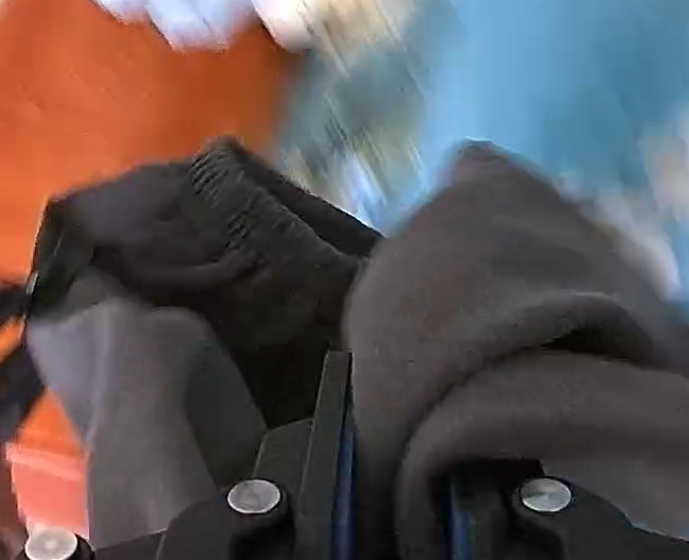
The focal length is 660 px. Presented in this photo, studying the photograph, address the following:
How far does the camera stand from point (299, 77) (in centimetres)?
117.6

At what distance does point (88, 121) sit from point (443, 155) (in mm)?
738

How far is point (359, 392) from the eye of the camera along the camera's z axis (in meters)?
0.10

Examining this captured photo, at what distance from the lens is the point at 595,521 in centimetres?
7.5

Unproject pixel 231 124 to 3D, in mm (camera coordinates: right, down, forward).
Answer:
(-214, -288, 1196)

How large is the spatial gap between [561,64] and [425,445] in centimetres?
49.6

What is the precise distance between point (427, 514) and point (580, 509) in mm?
25

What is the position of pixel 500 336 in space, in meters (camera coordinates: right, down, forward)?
(0.024, 0.009, 0.101)

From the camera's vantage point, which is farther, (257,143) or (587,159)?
(257,143)

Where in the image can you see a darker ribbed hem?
[262,206]

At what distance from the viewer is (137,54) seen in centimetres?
113.4

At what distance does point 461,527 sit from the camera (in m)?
0.08

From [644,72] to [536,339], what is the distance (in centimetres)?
39.8

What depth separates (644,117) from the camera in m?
0.41

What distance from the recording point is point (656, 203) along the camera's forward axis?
38.6cm

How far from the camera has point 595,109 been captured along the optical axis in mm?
461

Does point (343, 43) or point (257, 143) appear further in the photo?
point (257, 143)

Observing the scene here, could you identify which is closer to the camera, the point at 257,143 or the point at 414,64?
the point at 414,64
